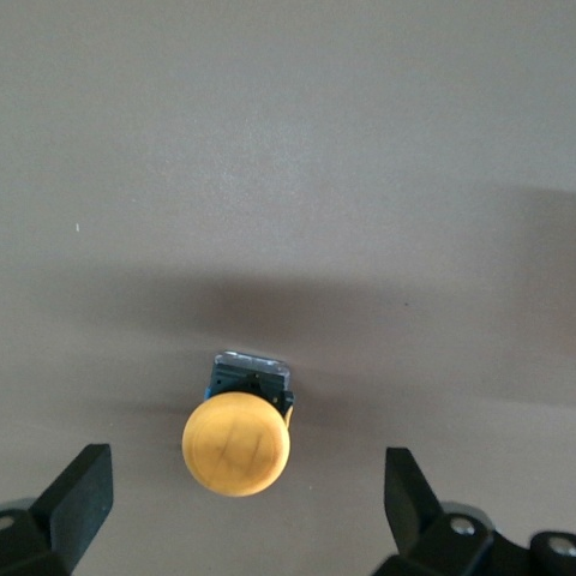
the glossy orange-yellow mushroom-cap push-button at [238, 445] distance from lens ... 16 centimetres
